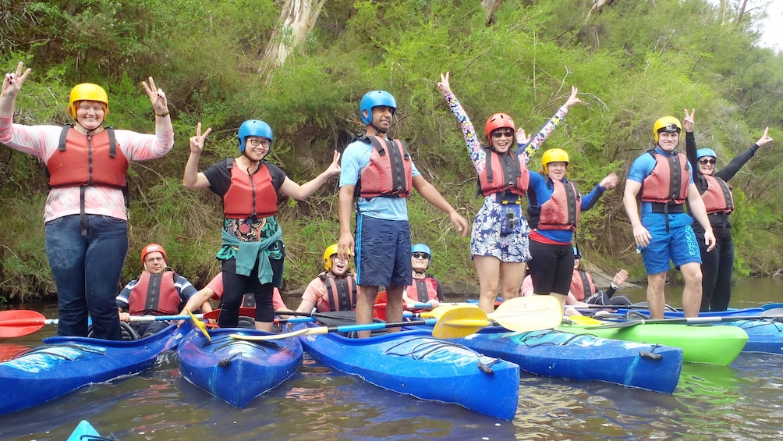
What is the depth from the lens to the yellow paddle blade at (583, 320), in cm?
537.7
